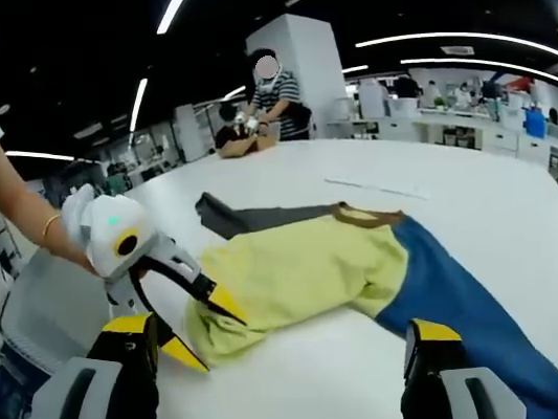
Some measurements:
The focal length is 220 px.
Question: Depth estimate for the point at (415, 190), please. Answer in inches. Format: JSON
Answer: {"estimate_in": 17.5}

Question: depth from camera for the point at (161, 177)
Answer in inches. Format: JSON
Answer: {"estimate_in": 59.4}

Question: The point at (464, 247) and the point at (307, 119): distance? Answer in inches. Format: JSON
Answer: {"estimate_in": 64.7}

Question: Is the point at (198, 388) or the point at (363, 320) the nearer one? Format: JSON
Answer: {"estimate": "point at (198, 388)"}

